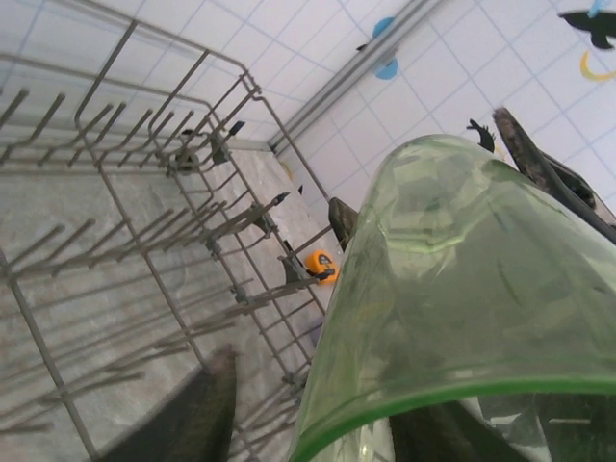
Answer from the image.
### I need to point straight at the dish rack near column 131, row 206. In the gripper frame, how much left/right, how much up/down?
left: 20.0 centimetres and down: 9.5 centimetres

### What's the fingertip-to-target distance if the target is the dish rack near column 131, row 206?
38.6 centimetres

